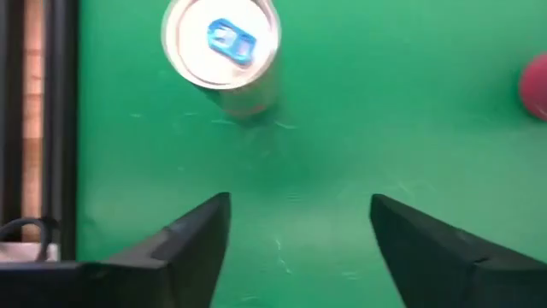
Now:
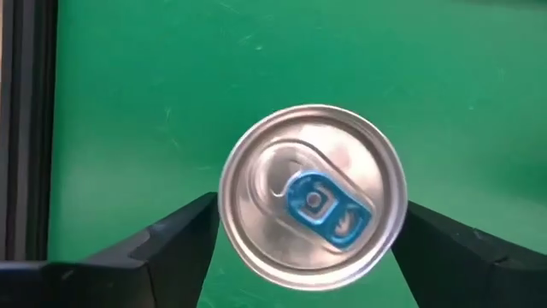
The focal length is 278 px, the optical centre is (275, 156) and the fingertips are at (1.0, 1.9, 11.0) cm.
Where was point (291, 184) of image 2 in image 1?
[209, 26]
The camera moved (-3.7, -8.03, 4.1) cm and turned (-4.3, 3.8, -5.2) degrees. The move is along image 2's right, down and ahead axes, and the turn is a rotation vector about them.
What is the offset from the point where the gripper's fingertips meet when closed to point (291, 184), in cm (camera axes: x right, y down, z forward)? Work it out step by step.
Same point in image 1: (209, 26)
Lens distortion: small
Corrected for the turn = (209, 26) rotated by (4.3, -3.8, 5.2) degrees = (200, -10)
Parallax in y = -10 - 184 = -194 px
Pixels from centre = -10 - 156 = -166 px
Depth = (focal length · move down - pixels from centre · move ahead) / parallax = (278 · (-8.03) - (-166) · 4.1) / (-194) = (-2232.34 - (-680.6)) / (-194) = -1551.74 / (-194) = 8.0 cm
Right of the camera = (x - centre x) · depth / focal length = (291 - 275) · 8.0 / 278 = 0.5 cm
Down from the camera = (y - centre y) · depth / focal length = (184 - 156) · 8.0 / 278 = 0.8 cm
Offset = (right, down, depth) - fingertips = (0.5, 0.8, 8.0) - (1.0, 1.9, 11.0) = (-0.5, -1.1, -3.0) cm
Between the fingers? no
